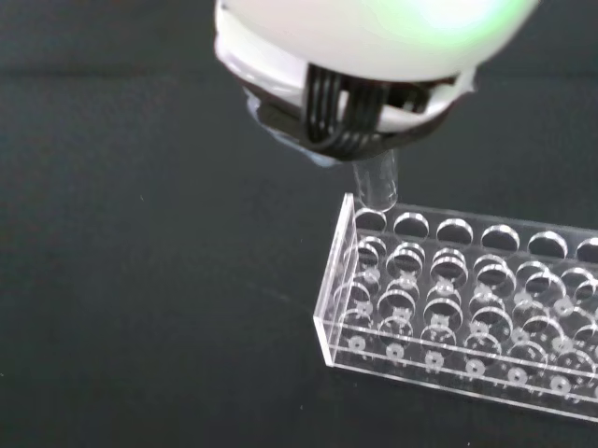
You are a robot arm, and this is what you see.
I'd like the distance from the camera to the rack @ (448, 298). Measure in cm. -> 37.0 centimetres
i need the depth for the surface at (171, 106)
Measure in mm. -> 497 millimetres
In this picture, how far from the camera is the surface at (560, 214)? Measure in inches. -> 15.6 inches
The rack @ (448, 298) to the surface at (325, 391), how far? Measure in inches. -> 3.9 inches
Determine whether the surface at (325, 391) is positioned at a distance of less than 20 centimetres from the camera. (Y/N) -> N
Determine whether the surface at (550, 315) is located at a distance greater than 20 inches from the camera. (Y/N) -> N
